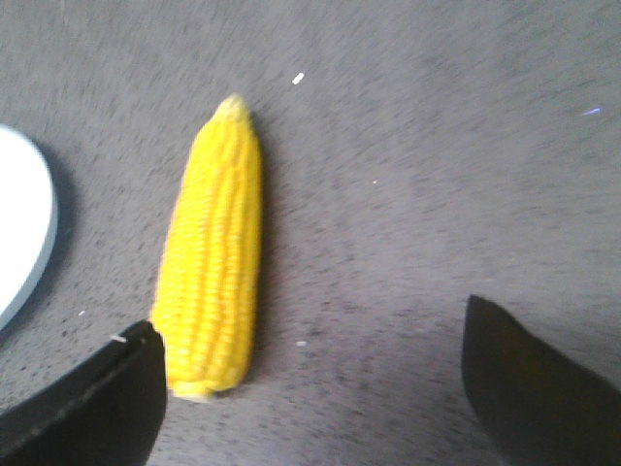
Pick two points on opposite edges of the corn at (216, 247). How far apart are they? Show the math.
Actual size ≈ 4.8 cm
Endpoints: (166, 244), (258, 251)
Apparent size = √((258 − 166)² + (251 − 244)²) = 92 px
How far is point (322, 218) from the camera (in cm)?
29.4
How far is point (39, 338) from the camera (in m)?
0.28
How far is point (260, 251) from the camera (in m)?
0.29
